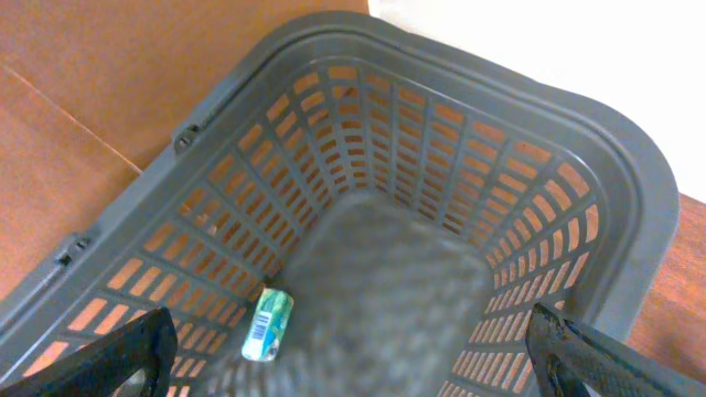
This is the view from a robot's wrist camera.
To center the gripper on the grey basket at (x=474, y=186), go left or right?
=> right
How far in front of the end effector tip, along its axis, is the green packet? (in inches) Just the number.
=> 9.2
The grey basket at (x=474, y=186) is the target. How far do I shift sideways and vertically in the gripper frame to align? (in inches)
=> right by 4.6 and down by 2.8
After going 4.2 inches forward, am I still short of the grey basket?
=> yes
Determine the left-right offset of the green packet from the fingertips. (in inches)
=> left by 3.4
